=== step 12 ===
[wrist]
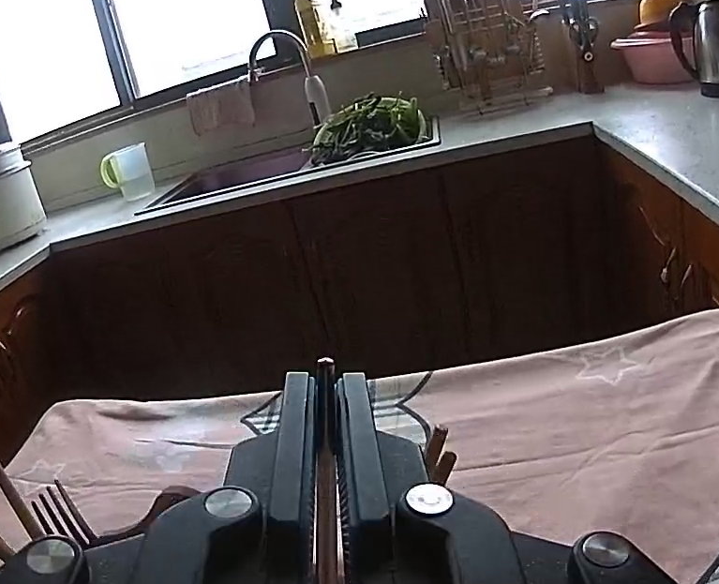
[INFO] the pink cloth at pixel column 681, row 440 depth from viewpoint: 0.38 m
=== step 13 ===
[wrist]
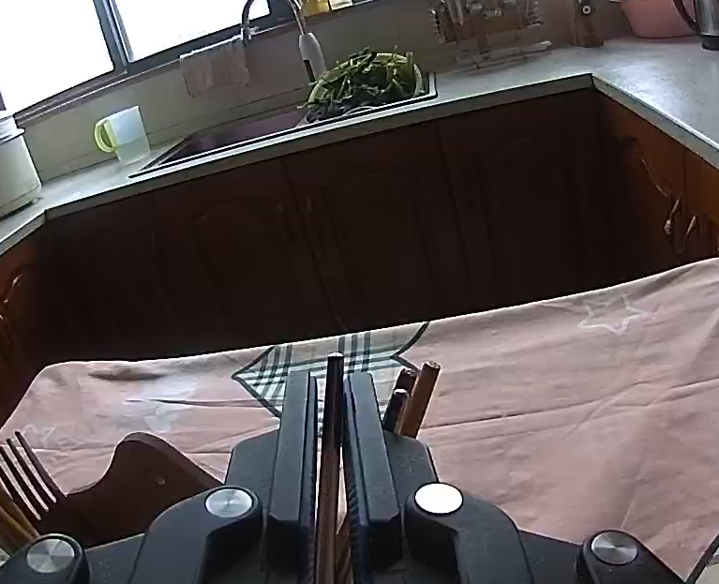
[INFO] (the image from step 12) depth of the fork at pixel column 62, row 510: 0.46 m
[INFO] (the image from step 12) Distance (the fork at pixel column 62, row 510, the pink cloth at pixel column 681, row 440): 0.53 m
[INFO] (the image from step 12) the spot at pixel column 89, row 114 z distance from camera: 2.06 m
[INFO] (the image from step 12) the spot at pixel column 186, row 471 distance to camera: 0.50 m
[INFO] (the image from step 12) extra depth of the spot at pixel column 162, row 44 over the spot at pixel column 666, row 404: 1.51 m
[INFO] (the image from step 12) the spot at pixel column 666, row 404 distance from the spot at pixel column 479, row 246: 0.91 m
